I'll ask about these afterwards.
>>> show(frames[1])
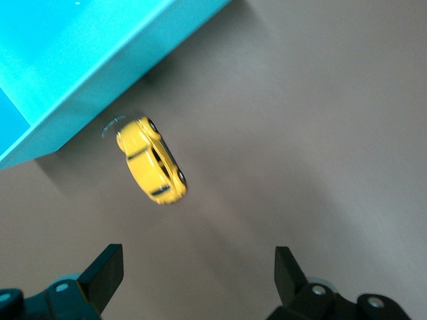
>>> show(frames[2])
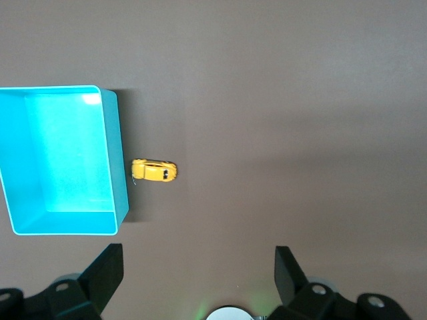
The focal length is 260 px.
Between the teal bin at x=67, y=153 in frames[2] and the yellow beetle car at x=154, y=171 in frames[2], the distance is 8.9 inches.
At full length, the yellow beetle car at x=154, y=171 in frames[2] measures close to 4.2 inches.
